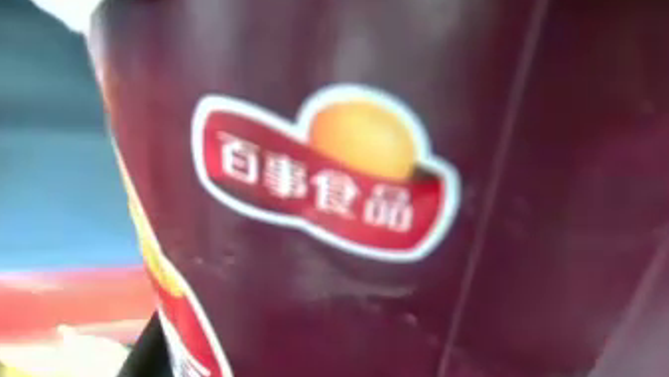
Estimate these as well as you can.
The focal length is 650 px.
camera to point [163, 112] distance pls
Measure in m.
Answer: roughly 0.047 meters
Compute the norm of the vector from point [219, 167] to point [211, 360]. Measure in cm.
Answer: roughly 2.2 centimeters
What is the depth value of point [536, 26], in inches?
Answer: roughly 1.5 inches
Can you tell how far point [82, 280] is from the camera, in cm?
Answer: roughly 35.6 centimeters
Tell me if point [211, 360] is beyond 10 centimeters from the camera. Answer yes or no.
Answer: no
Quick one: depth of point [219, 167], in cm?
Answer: roughly 4.7 centimeters
